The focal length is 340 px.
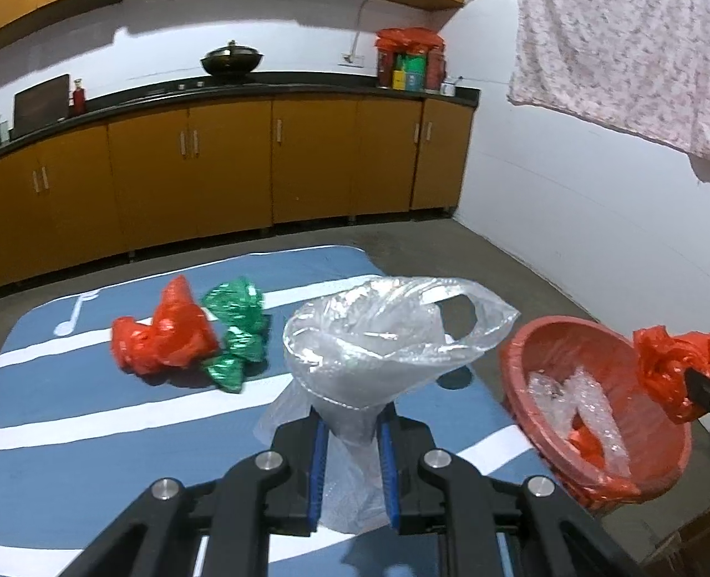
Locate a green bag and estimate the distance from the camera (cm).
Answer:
(238,333), 28.9 cm

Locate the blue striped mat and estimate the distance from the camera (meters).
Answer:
[76, 449], 0.189 meters

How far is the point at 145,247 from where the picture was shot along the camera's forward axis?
1.411 m

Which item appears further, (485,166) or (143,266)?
(485,166)

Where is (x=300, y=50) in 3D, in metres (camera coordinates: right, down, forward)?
(-0.322, -1.445, 1.669)

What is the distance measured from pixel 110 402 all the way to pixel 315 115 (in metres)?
1.511

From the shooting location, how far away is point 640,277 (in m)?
1.039

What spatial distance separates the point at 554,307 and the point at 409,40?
171.8 centimetres

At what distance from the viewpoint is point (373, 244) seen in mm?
1689

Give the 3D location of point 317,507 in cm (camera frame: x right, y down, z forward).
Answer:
(-0.8, 4.7, 6.2)

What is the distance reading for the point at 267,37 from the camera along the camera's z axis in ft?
5.083

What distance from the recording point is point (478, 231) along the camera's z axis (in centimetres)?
195.6

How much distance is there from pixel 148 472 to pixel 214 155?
145.0cm

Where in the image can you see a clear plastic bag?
(381,338)

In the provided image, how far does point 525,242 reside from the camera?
5.345 feet

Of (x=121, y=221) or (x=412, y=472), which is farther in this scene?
(x=121, y=221)

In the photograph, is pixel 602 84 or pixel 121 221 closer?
pixel 602 84

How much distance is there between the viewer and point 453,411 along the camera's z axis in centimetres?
26.6

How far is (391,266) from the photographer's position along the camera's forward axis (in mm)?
1520

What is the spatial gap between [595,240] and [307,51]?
187.4cm
